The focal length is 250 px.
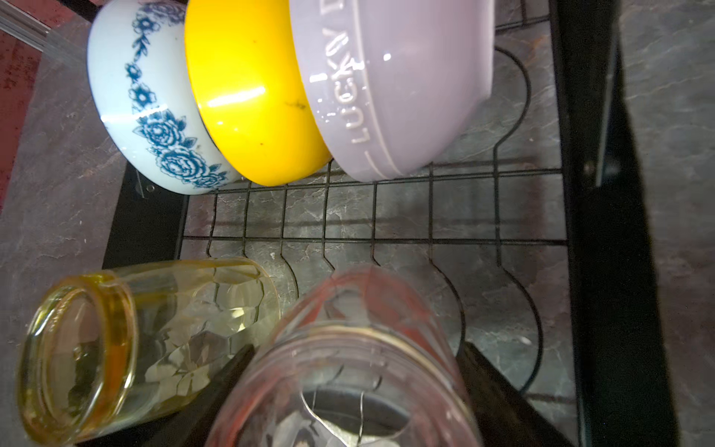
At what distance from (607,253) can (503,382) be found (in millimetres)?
71

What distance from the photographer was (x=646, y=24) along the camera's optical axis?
152 mm

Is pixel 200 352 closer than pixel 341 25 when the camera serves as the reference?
No

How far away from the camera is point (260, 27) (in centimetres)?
10.9

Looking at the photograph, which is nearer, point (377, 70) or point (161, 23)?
point (377, 70)

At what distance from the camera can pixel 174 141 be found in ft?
0.461

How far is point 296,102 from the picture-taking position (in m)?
0.120

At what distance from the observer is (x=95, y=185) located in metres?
0.329

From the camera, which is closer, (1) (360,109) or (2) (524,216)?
(1) (360,109)

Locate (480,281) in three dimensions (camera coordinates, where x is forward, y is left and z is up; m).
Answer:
(0.158, -0.080, -0.038)

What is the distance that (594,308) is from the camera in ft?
0.353

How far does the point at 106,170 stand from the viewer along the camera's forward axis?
0.327 meters

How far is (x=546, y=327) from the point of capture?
142 millimetres

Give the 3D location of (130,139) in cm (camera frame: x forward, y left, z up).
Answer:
(13.6, 12.0, 4.0)

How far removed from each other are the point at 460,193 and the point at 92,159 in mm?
465

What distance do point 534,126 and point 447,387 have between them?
16.5 cm

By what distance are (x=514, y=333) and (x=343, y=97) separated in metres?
0.153
